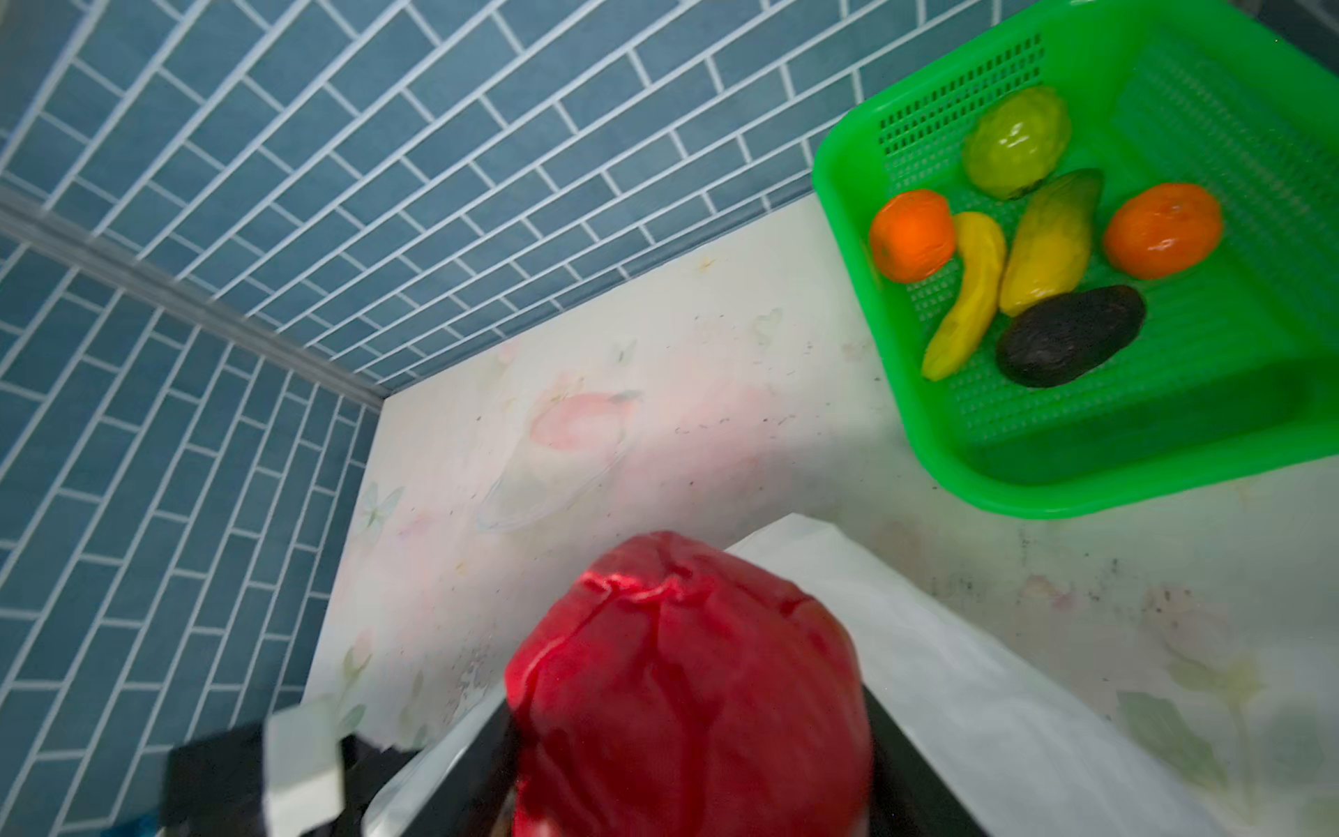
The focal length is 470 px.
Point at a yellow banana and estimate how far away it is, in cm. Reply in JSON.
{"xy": [971, 290], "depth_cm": 37.9}
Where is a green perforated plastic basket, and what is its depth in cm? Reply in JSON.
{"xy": [841, 173], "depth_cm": 43.4}
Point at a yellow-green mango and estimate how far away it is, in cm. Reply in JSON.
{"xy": [1050, 239], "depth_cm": 35.1}
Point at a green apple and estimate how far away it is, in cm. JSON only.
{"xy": [1019, 141], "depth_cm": 38.1}
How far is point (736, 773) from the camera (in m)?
0.061
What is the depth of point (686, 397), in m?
0.526
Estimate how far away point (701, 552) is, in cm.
8.6
